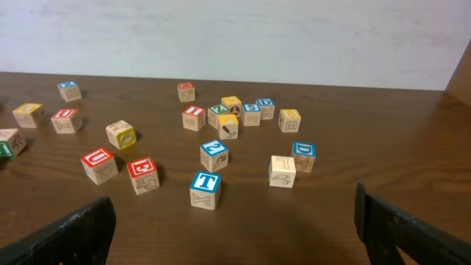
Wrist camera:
**teleop check: sideways distance from claw to the cube near (204, 188)?
a. 33 mm to the right
b. 33 mm to the left**
b.

**How far off are the gripper fingertips from the red-lettered block near (98, 162)?
a. 180 mm
b. 262 mm
c. 380 mm
d. 551 mm**
b.

**Going 330 mm along the direction the fingers point: short of the cube near (204, 188) still?
a. Yes
b. No**
b.

